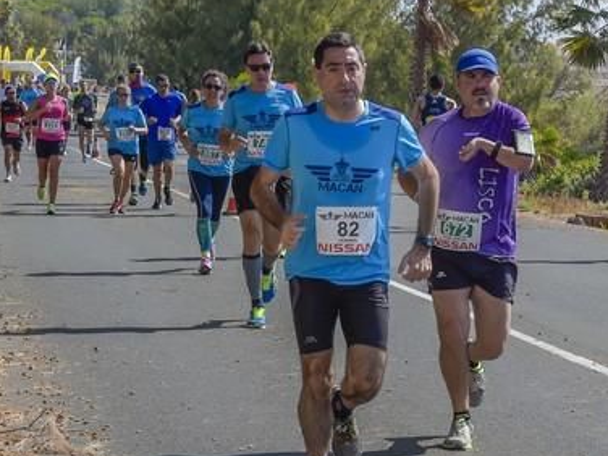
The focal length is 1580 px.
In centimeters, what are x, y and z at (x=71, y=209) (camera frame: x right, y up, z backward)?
(-344, 28, -2357)

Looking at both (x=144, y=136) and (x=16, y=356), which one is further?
(x=144, y=136)

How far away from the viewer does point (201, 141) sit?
543 inches

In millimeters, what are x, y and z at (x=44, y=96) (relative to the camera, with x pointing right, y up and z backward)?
(-3860, 1961, -23627)

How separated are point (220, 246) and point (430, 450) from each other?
1049cm

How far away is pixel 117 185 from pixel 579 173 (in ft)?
51.8

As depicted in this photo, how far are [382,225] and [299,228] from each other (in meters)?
0.36

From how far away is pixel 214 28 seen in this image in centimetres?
6052

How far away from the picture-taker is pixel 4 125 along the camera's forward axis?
29871mm

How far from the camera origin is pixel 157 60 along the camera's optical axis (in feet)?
210

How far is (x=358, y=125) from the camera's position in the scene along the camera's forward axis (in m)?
6.51

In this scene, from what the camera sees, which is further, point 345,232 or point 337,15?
point 337,15

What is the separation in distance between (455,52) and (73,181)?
28119mm

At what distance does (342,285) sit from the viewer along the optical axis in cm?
649

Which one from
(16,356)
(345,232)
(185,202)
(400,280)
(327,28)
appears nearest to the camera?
(345,232)

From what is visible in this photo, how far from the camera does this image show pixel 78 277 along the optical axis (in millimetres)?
14893

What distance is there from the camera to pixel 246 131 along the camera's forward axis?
38.3ft

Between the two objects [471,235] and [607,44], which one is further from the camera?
[607,44]

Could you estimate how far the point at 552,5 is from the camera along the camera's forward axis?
63163mm

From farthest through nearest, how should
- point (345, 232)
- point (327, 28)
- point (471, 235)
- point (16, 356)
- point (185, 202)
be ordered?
point (327, 28) → point (185, 202) → point (16, 356) → point (471, 235) → point (345, 232)

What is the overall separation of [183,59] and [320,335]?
5637 cm

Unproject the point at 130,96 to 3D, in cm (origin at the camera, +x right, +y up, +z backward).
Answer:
(-255, 193, -2329)

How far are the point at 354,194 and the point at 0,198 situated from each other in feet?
64.9
